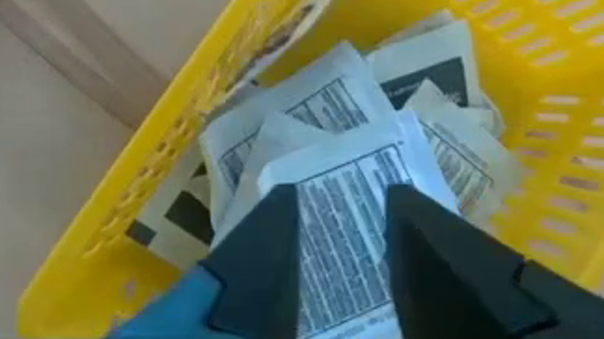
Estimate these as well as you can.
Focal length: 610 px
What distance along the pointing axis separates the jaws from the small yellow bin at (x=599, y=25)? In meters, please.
Roughly 0.076 m

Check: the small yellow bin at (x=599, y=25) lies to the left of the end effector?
No

